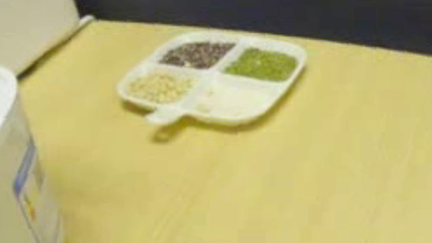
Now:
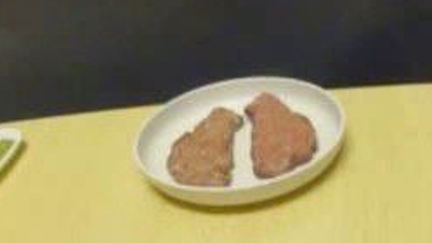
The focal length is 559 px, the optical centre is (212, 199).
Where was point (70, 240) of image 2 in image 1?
[409, 198]
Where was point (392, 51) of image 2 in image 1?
out of view
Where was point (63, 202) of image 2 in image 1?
[383, 148]
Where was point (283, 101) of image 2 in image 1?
out of view
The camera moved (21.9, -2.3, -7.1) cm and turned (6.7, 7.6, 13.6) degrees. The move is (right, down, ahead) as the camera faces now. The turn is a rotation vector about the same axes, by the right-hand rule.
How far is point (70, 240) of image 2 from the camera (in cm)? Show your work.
In image 1: (409, 198)
Lens distortion: too large to triangulate
Depth ~ 48.2 cm
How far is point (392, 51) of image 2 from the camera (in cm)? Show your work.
In image 1: out of view, so can't triangulate
Depth ~ 66.8 cm
